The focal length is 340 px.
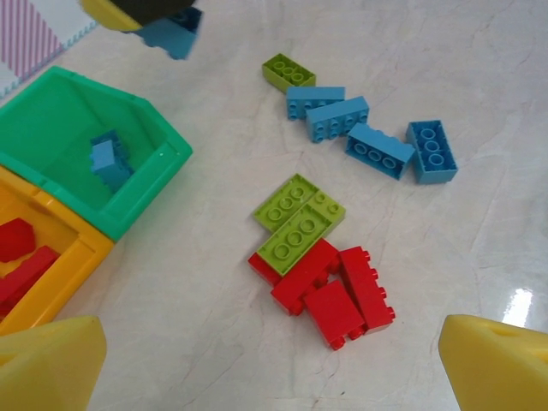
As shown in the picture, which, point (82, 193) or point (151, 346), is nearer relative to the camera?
point (151, 346)

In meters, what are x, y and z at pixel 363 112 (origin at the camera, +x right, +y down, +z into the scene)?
(0.098, -0.098, 0.349)

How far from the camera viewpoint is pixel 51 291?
0.914ft

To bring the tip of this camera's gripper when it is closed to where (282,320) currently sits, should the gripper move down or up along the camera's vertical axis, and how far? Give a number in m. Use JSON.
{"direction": "down", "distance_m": 0.061}

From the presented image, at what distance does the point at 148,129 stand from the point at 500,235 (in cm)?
35.5

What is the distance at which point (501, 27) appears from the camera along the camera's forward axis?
43.2cm

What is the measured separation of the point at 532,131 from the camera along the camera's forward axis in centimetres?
34.8

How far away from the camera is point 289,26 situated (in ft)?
1.580

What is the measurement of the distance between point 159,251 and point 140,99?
0.488 feet

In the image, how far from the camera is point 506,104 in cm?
36.9

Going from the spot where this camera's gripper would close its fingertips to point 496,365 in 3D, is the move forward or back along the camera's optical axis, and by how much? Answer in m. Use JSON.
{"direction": "back", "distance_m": 0.021}

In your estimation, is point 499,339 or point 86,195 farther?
point 86,195

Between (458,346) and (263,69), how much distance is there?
0.395 metres

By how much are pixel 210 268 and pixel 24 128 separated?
10.04 inches

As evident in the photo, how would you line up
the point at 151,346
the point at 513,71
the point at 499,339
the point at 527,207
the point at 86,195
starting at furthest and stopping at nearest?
the point at 513,71 → the point at 86,195 → the point at 527,207 → the point at 151,346 → the point at 499,339

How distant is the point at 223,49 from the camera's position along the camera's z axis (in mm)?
474

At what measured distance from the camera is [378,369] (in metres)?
0.258

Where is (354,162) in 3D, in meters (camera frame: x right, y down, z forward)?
(0.090, -0.047, 0.354)

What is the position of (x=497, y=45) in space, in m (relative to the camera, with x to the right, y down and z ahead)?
(0.285, -0.201, 0.416)

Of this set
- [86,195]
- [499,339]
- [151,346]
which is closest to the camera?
[499,339]

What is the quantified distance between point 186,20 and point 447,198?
0.896 ft

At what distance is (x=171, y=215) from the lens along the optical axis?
0.348 metres

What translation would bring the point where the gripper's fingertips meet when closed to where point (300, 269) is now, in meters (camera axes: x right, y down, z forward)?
(0.025, 0.015, 0.180)

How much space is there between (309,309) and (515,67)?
38.5 cm

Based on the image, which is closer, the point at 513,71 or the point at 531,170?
the point at 531,170

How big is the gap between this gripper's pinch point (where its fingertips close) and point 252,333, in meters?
0.202

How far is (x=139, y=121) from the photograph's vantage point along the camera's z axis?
34.5cm
